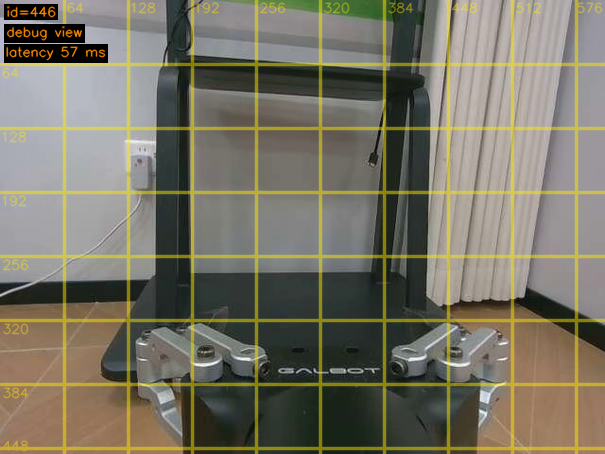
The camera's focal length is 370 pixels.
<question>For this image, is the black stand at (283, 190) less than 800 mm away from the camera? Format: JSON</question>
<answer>{"result": false}</answer>
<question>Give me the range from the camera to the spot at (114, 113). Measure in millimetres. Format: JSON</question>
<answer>{"result_mm": 909}</answer>
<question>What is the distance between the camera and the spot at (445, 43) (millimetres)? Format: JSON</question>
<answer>{"result_mm": 881}</answer>
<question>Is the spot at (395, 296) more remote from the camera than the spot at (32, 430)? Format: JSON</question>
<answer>{"result": true}</answer>
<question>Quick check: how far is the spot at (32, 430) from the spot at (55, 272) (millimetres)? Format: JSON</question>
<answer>{"result_mm": 490}</answer>
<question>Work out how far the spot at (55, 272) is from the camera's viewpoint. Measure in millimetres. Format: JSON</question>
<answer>{"result_mm": 957}</answer>
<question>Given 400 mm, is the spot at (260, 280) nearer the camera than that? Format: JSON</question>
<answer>{"result": false}</answer>
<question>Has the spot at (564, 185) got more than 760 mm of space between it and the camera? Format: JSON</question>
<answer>{"result": true}</answer>
